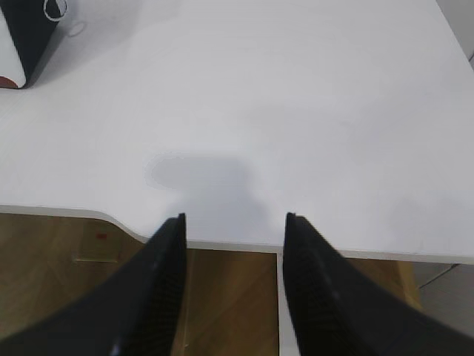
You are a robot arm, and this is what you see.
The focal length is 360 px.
From the wrist camera, does the lunch bag located at (x=26, y=38) show up left or right of the gripper? -> left
Up-down offset from the TCP line to the lunch bag located at (x=26, y=38), per the wrist camera (m)? Use signs: + is up. -> 0.035
How far should the end effector advance along its axis to be level with the lunch bag located at (x=26, y=38) (m)? -> 0.312
